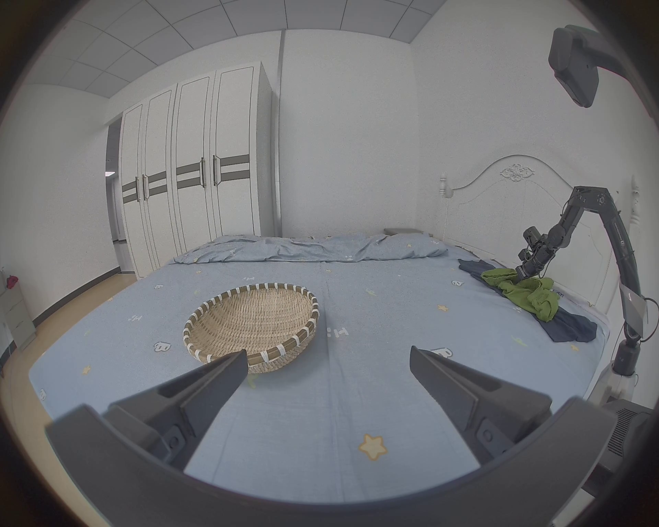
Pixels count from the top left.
I need to know which is nearer the camera, pixel (398, 361) or pixel (411, 200). Pixel (398, 361).
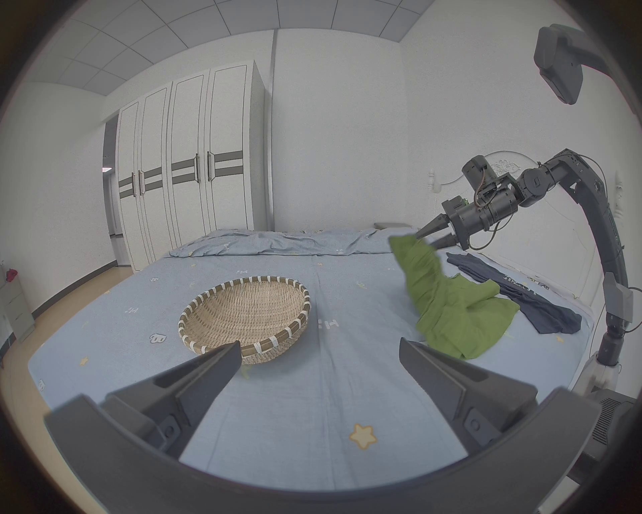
I need to know which is nearer the camera, pixel (331, 213) or pixel (205, 167). Pixel (205, 167).
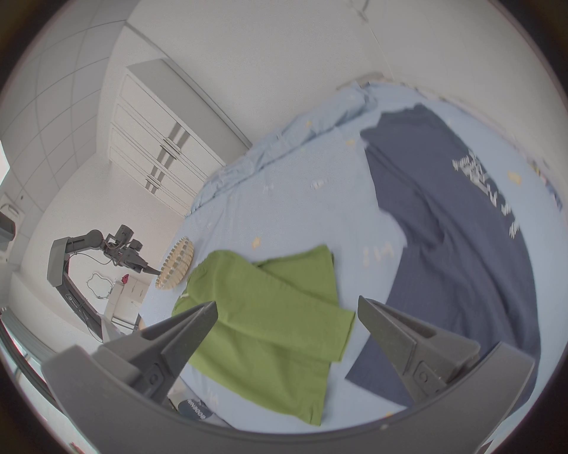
I need to know which is nearer the camera, pixel (144, 223) or pixel (311, 266). Pixel (311, 266).
